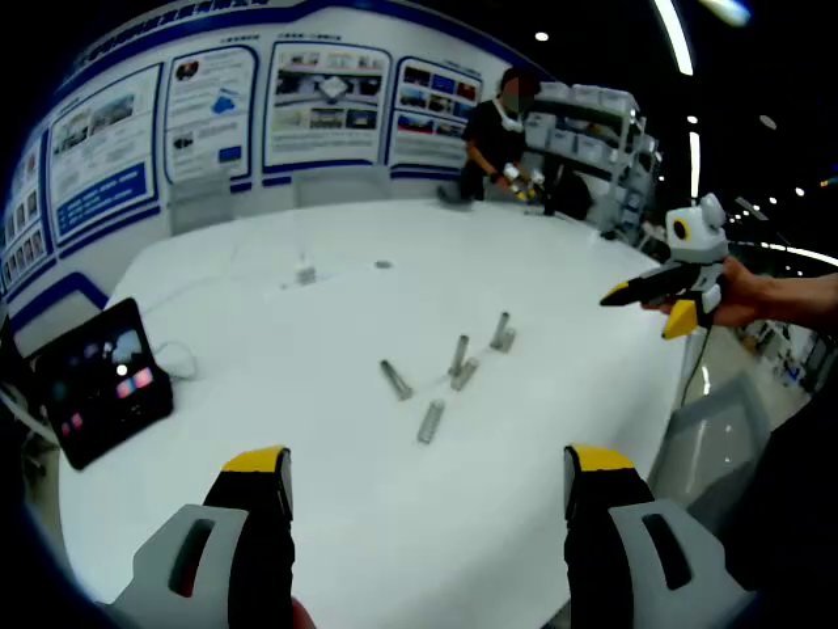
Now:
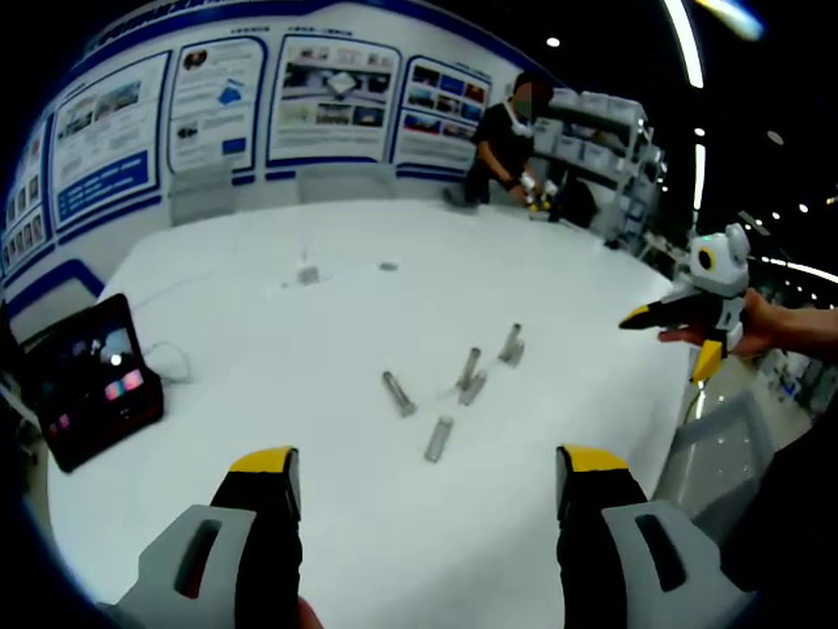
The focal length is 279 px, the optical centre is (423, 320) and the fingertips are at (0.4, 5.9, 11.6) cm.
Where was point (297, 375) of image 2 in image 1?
[298, 369]
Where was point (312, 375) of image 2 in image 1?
[312, 368]
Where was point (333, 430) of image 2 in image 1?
[332, 418]
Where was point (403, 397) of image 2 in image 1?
[401, 383]
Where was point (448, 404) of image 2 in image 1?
[441, 389]
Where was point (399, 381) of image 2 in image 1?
[396, 368]
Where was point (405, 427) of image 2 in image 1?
[401, 412]
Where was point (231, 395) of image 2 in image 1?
[236, 389]
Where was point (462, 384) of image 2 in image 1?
[454, 371]
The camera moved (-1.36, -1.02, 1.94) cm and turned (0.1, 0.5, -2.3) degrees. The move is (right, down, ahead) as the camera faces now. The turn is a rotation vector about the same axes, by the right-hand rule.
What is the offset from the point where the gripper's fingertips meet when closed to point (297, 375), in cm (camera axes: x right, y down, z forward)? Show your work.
In image 1: (298, 369)
Lens distortion: too large to triangulate
Estimated depth ~ 29.6 cm
Right of the camera ~ -14.6 cm
Down from the camera ~ 6.3 cm
Offset = (right, down, depth) - fingertips = (-14.6, 6.3, 29.6) - (0.4, 5.9, 11.6) = (-15.0, 0.4, 18.0) cm
Is that point where the fingertips would close? no
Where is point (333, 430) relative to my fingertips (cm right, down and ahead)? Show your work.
In image 1: (332, 418)
Lens distortion: too large to triangulate
Estimated depth ~ 25.0 cm
Right of the camera ~ -8.9 cm
Down from the camera ~ 10.8 cm
Offset = (right, down, depth) - fingertips = (-8.9, 10.8, 25.0) - (0.4, 5.9, 11.6) = (-9.3, 4.9, 13.4) cm
Is that point where the fingertips would close? no
